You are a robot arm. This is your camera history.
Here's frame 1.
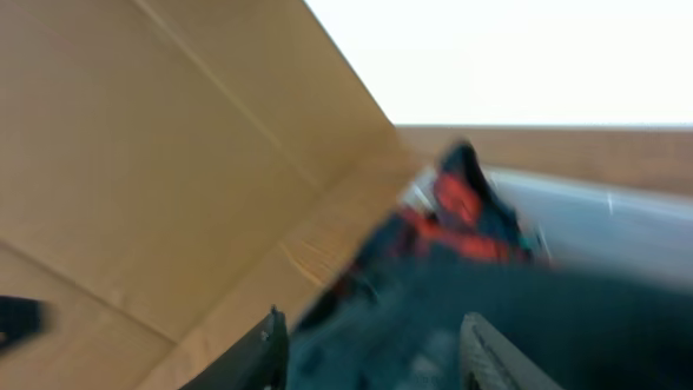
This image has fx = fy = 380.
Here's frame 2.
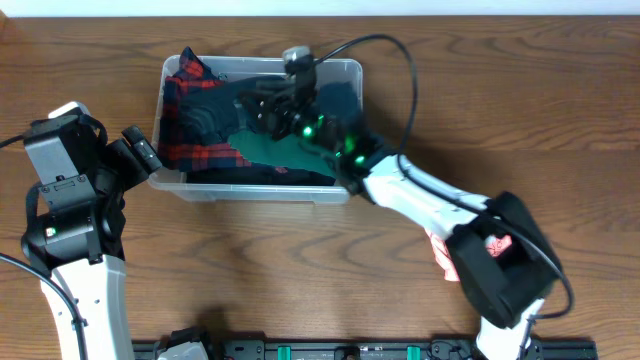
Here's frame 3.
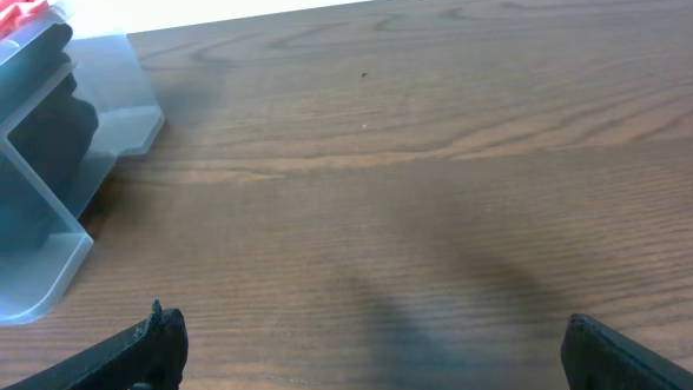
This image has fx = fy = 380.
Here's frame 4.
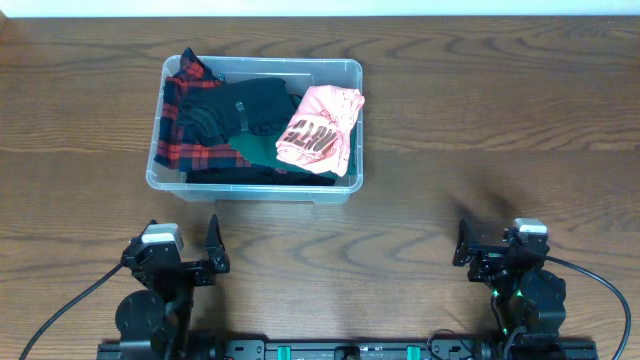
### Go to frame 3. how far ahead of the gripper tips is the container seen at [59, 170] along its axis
roughly 21.3 cm

